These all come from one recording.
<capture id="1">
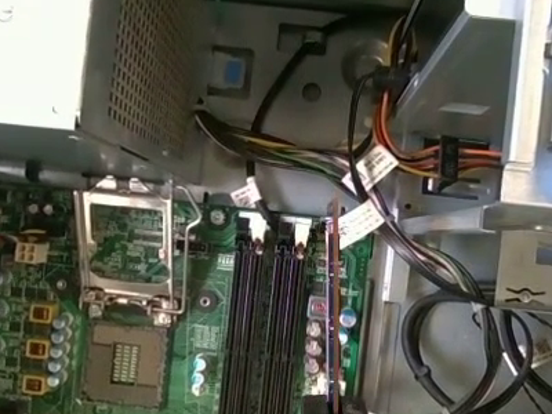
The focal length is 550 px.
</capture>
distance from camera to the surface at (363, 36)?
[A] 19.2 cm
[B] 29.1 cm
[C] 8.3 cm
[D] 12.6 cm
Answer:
B
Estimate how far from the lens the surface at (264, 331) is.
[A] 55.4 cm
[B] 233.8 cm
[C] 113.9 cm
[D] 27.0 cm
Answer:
D
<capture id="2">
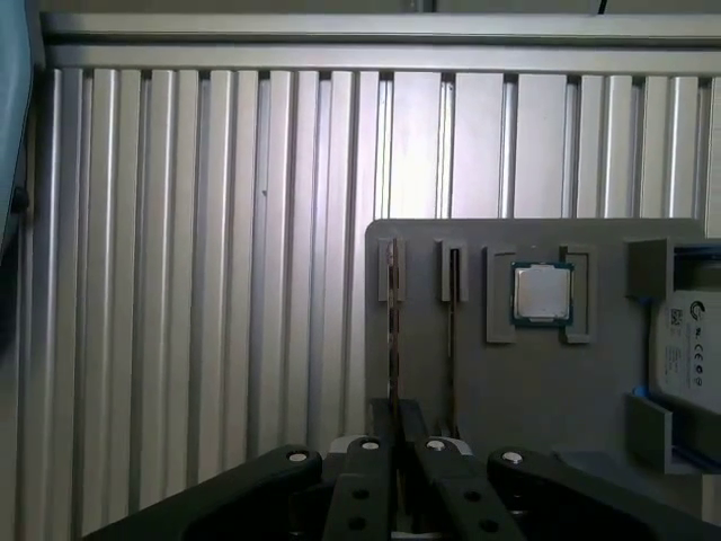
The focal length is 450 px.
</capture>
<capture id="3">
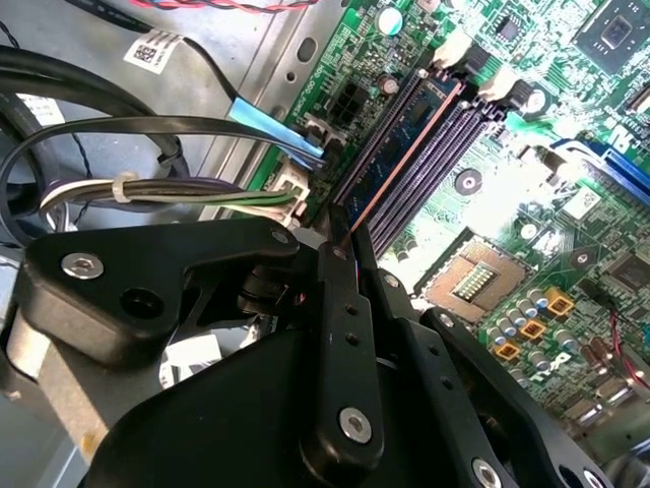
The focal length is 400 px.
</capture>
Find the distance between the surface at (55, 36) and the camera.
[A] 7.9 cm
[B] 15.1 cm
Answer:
B
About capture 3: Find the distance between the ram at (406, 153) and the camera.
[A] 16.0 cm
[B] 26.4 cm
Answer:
A
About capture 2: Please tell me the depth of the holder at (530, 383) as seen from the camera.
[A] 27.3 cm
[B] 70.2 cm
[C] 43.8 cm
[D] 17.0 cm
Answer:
A
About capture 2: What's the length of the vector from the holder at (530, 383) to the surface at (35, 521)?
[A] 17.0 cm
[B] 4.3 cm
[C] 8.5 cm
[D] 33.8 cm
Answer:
D
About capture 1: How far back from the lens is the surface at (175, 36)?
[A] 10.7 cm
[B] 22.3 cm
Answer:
B
